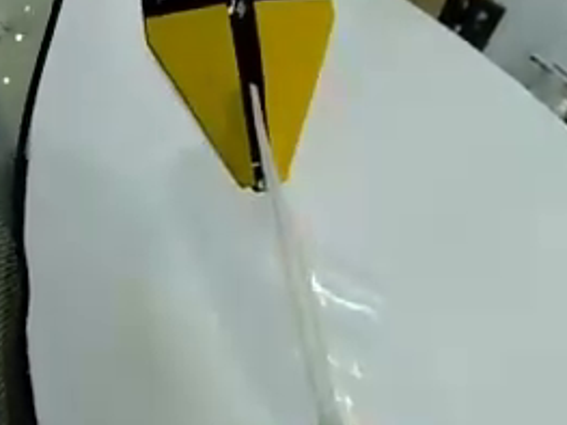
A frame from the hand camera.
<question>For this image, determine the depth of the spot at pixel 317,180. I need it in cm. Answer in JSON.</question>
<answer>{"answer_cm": 40.1}</answer>
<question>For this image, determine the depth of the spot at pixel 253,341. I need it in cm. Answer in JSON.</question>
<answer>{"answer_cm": 25.3}</answer>
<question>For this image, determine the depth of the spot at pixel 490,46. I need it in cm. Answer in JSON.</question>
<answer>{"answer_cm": 240.4}</answer>
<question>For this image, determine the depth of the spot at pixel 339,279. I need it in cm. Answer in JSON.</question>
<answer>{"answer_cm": 31.6}</answer>
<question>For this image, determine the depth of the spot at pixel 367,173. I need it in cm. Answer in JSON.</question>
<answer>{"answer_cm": 44.1}</answer>
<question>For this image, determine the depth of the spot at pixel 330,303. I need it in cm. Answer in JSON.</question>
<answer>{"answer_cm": 29.6}</answer>
